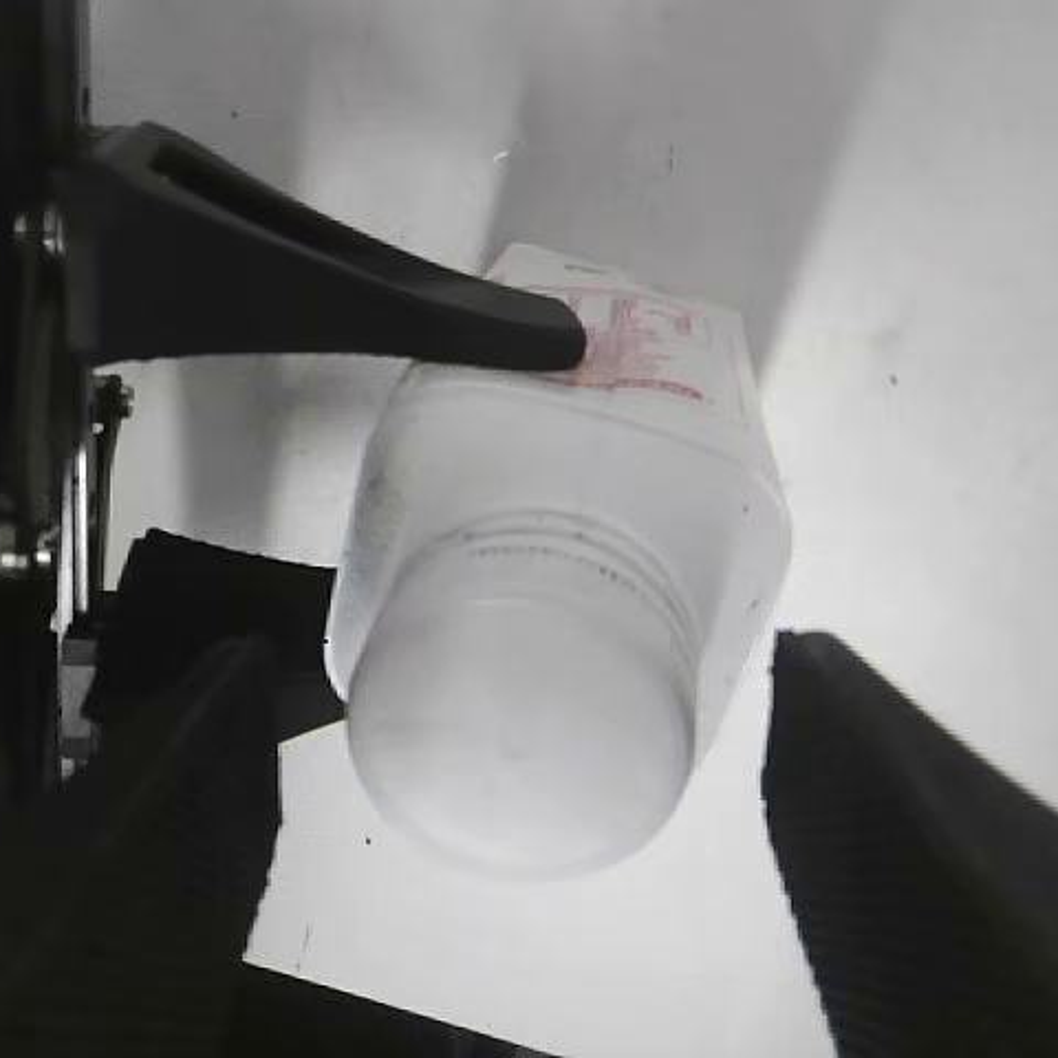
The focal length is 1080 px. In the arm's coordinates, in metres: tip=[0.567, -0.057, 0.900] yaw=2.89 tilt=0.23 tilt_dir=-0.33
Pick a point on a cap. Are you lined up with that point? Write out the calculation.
Cap: pixel (519, 752)
Going straight down, the gripper lands at: (524, 715)
Error right in the picture ≈ 0.000 m
Error up in the picture ≈ -0.002 m
Picture right, in the arm's axes = (cos(yaw), sin(yaw)) = (cos(2.89), sin(2.89)) = (-0.969, 0.249)
Picture up, in the arm's axes = (-sin(yaw), cos(yaw)) = (-0.249, -0.969)
Move = error right * picture right + error up * picture up = 0.000 * (-0.969, 0.249) + (-0.002) * (-0.249, -0.969) = (0.000, 0.002) m
New position = tip + move = (0.567, -0.057) + (0.000, 0.002) = (0.567, -0.055) m
Distance to move = sqrt(0.000^2 + 0.002^2) = 0.002 m
Lined up (within 0.02 m)? 0.002 < 0.02, so yes
